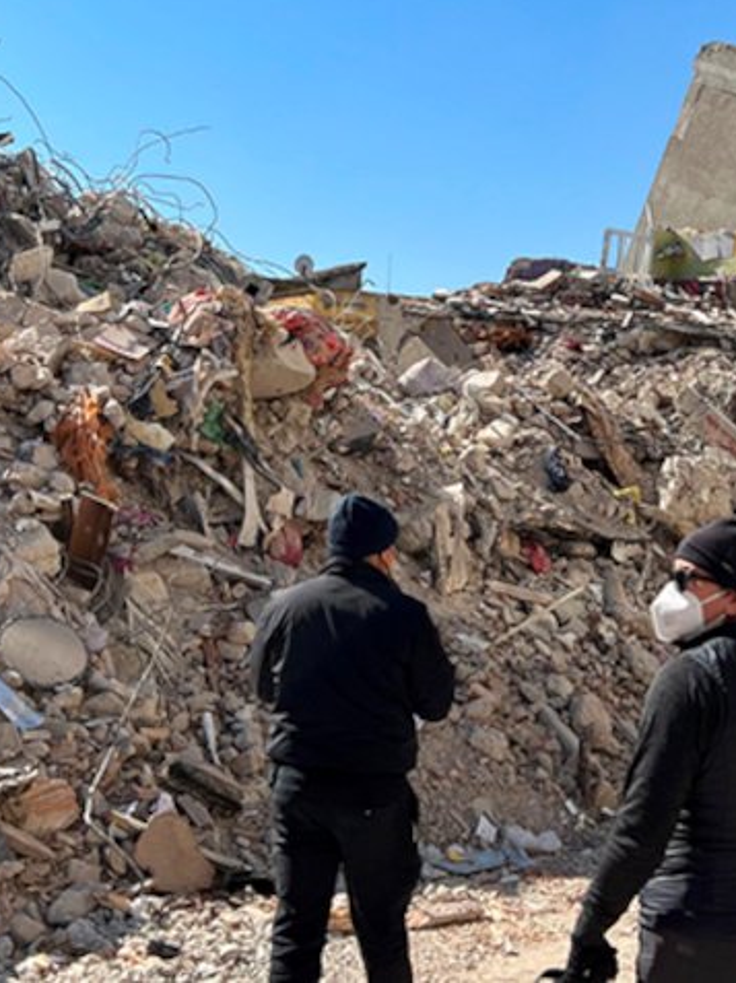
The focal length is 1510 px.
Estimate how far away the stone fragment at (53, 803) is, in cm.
549.6
